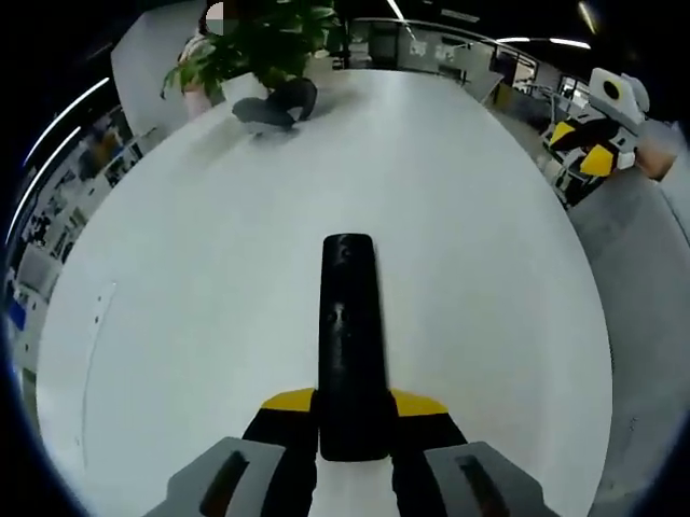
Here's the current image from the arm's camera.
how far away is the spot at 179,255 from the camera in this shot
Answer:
Approx. 7.2 in
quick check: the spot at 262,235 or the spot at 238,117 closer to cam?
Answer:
The spot at 262,235
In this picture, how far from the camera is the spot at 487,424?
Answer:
Approx. 4.1 in
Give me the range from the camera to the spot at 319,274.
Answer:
Approx. 6.5 in
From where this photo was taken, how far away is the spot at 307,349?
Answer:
Approx. 5.4 in
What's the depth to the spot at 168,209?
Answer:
Approx. 9.0 in
